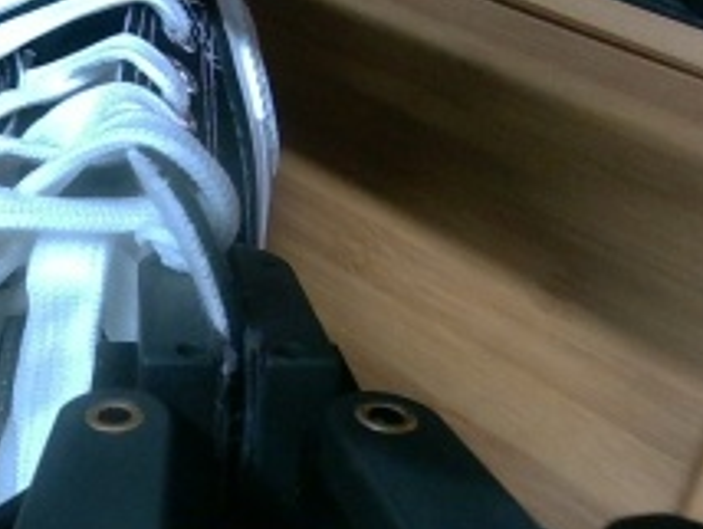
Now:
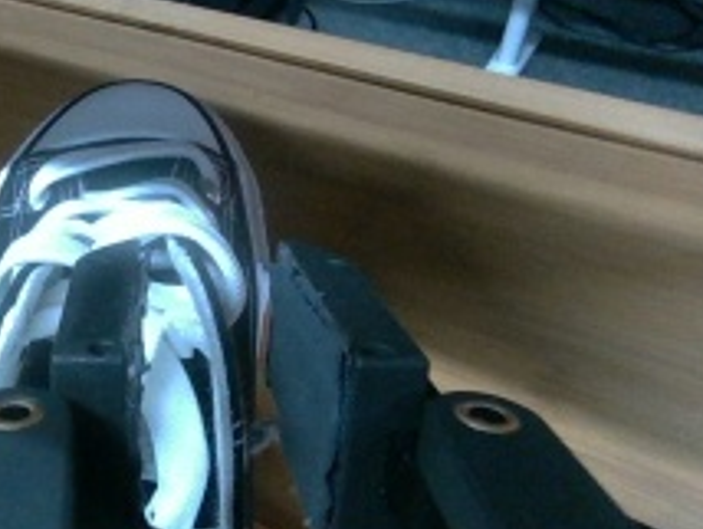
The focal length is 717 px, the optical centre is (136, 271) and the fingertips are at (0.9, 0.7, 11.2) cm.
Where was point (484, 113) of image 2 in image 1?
[548, 23]
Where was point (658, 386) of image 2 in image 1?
[669, 301]
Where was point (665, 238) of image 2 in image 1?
out of view
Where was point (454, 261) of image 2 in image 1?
[488, 158]
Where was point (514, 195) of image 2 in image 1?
[560, 105]
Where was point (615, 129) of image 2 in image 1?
[682, 57]
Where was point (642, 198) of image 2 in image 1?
[692, 127]
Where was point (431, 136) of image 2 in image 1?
[492, 39]
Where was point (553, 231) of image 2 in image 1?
[594, 144]
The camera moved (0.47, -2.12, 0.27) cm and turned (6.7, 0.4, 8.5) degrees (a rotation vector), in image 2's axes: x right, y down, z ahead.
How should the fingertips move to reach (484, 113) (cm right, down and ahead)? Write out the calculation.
Same point in image 1: (548, 23)
Lens distortion: small
Corrected for the turn = (548, 23) rotated by (-6.7, -0.4, -8.5) degrees = (493, 59)
Disparity in y = 59 - 113 = -54 px
Pixels from centre = 59 - 271 = -212 px
Depth = (focal length * move down - pixels from centre * move ahead) / disparity = (717 * (-2.12) - (-212) * 0.27) / (-54) = (-1520.04 - (-57.24)) / (-54) = -1462.8 / (-54) = 27.1 cm
Right of the camera = (x - centre x) * depth / focal length = (484 - 136) * 27.1 / 717 = 13.2 cm
Down from the camera = (y - centre y) * depth / focal length = (113 - 271) * 27.1 / 717 = -6.0 cm
From the fingertips = (right, down, depth) - fingertips = (13.2, -6.0, 27.1) - (0.9, 0.7, 11.2) = (12.3, -6.7, 15.9) cm
Between the fingers? no
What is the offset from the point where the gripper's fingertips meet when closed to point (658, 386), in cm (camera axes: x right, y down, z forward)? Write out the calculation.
Same point in image 1: (669, 301)
Lens distortion: small
Corrected for the turn = (669, 301) rotated by (-6.7, -0.4, -8.5) degrees = (669, 306)
Disparity in y = 306 - 386 = -80 px
Pixels from centre = 306 - 271 = 35 px
Depth = (focal length * move down - pixels from centre * move ahead) / disparity = (717 * (-2.12) - 35 * 0.27) / (-80) = (-1520.04 - 9.45) / (-80) = -1529.49 / (-80) = 19.1 cm
Right of the camera ~ 14.1 cm
Down from the camera ~ 3.1 cm
From the fingertips = (right, down, depth) - fingertips = (14.1, 3.1, 19.1) - (0.9, 0.7, 11.2) = (13.2, 2.4, 7.9) cm
Between the fingers? no
